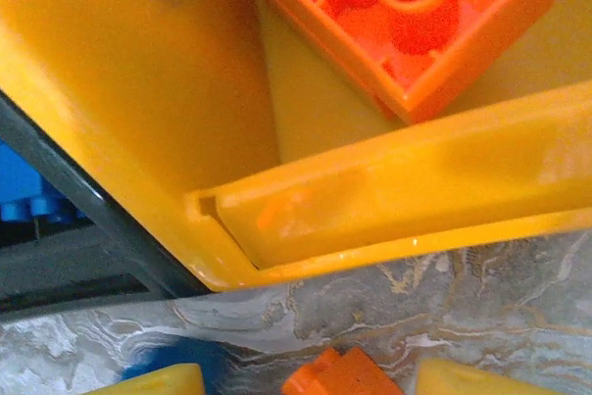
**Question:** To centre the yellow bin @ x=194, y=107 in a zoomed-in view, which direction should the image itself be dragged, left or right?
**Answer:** right

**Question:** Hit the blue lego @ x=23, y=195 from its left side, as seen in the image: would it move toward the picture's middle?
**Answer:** yes

